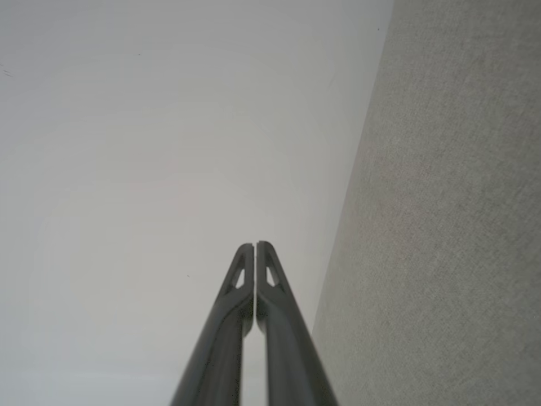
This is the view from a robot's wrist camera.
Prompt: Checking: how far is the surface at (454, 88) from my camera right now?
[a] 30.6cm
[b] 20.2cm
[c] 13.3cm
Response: b

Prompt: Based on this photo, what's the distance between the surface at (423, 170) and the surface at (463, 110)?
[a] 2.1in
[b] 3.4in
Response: a

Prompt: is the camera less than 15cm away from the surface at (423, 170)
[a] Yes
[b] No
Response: b

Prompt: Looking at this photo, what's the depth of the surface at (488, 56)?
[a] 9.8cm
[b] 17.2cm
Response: b

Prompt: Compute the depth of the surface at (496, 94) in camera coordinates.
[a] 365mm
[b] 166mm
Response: b

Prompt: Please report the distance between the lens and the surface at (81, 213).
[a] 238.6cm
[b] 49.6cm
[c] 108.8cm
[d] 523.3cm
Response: b

